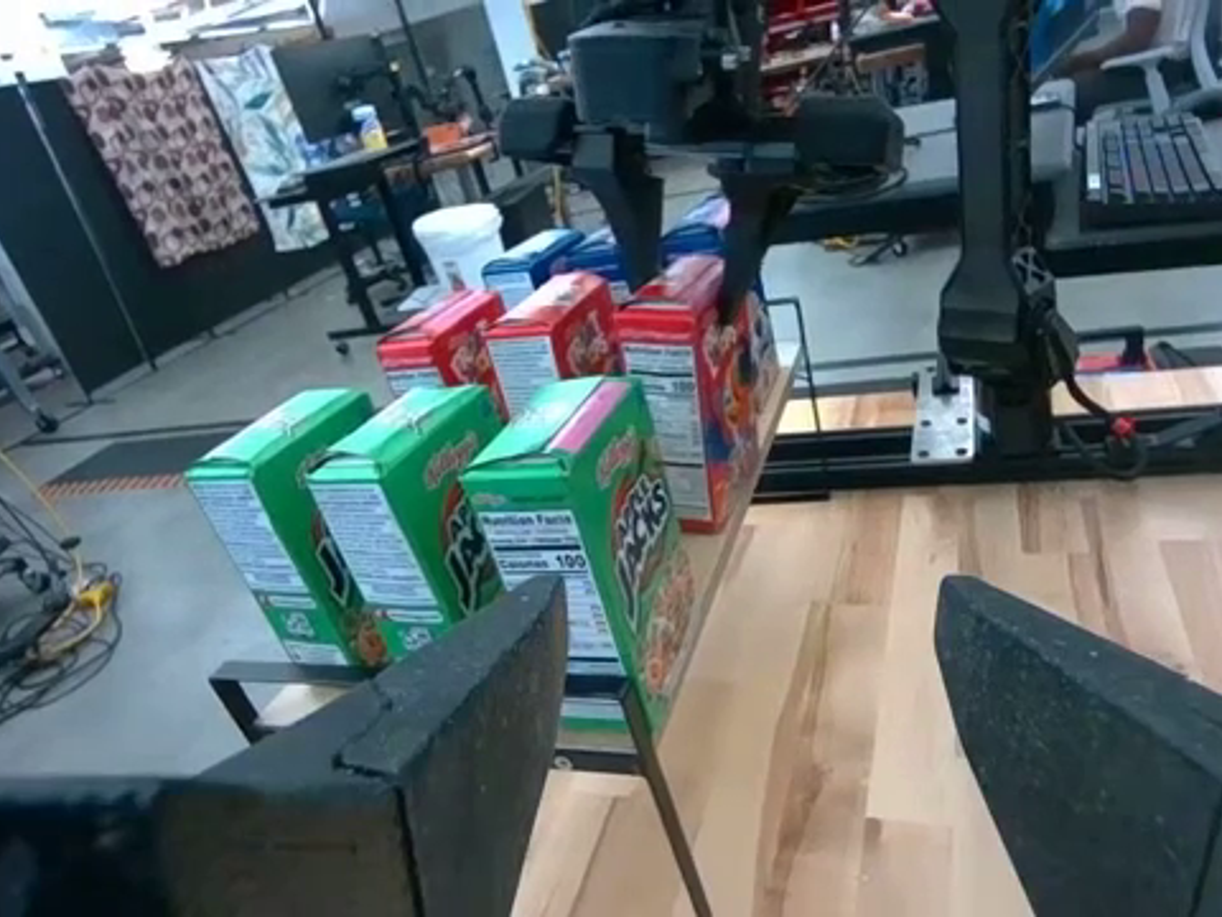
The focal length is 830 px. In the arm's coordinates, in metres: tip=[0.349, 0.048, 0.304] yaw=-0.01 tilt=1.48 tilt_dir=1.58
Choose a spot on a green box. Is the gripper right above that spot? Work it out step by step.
Green box: pixel (245, 480)
Spot straight below the gripper: below the image
Gap right in the image ≈ -0.194 m
Gap up in the image ≈ 0.201 m
Image right, in the arm's axes = (cos(yaw), sin(yaw)) = (cos(-0.01), sin(-0.01)) = (1.000, -0.010)
Image up, in the arm's axes = (-sin(yaw), cos(yaw)) = (0.010, 1.000)
Move = gap right × image right + gap up × image up = -0.194 × (1.000, -0.010) + 0.201 × (0.010, 1.000) = (-0.192, 0.203) m
Goal = tip + move = (0.349, 0.048) + (-0.192, 0.203) = (0.157, 0.251) m
Distance to move = √((-0.192)² + 0.203²) = 0.279 m
Lined up (within 0.02 m)? 0.279 ≥ 0.02, so no
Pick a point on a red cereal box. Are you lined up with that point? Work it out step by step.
Red cereal box: pixel (431, 352)
Spot straight below the gripper: below the image
Gap right in the image ≈ -0.150 m
Gap up in the image ≈ 0.327 m
Image right, in the arm's axes = (cos(yaw), sin(yaw)) = (cos(-0.01), sin(-0.01)) = (1.000, -0.010)
Image up, in the arm's axes = (-sin(yaw), cos(yaw)) = (0.010, 1.000)
Move = gap right × image right + gap up × image up = -0.150 × (1.000, -0.010) + 0.327 × (0.010, 1.000) = (-0.147, 0.329) m
Goal = tip + move = (0.349, 0.048) + (-0.147, 0.329) = (0.202, 0.377) m
Distance to move = √((-0.147)² + 0.329²) = 0.360 m
Lined up (within 0.02 m)? 0.360 ≥ 0.02, so no
